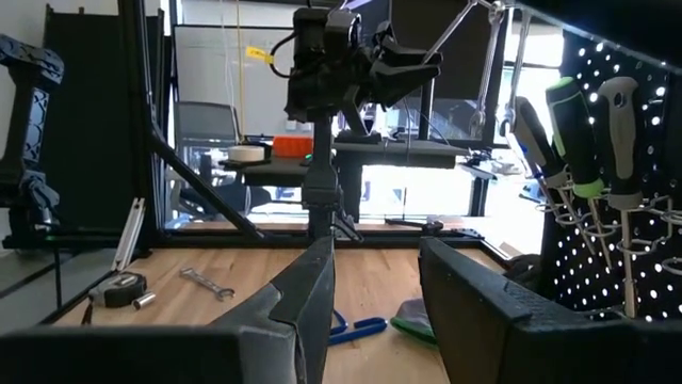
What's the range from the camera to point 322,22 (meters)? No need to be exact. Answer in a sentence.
Point 322,22 sits 0.5 metres from the camera.

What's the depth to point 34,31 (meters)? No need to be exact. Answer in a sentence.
From the lens, point 34,31 is about 2.4 metres away.

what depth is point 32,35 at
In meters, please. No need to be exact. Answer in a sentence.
The photo places point 32,35 at a depth of 2.4 metres.

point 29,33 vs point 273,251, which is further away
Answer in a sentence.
Between point 29,33 and point 273,251, the object deeper in the scene is point 29,33.

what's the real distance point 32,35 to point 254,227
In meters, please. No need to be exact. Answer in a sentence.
Measured point to point, point 32,35 and point 254,227 are 2.9 metres apart.

